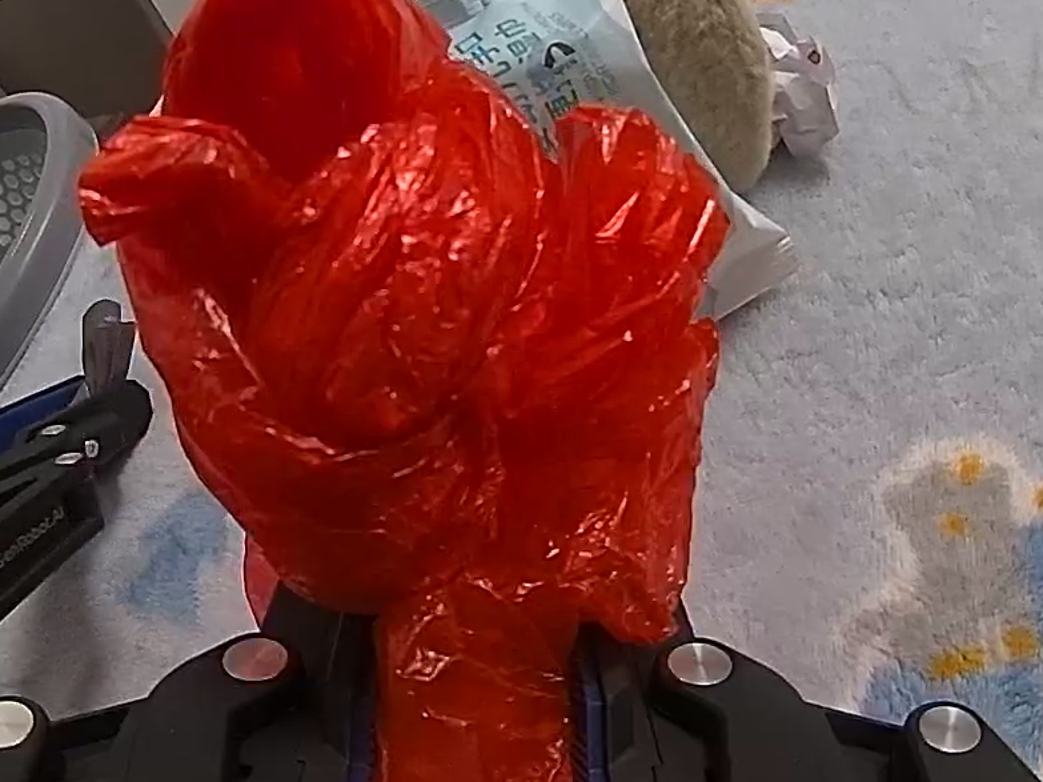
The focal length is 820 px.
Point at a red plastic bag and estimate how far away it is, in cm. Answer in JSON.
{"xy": [436, 363], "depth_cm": 7.6}
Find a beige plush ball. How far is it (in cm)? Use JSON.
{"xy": [686, 1], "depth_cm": 18.2}
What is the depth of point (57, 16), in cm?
78.6
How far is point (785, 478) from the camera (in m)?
0.178
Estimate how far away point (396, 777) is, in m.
0.080
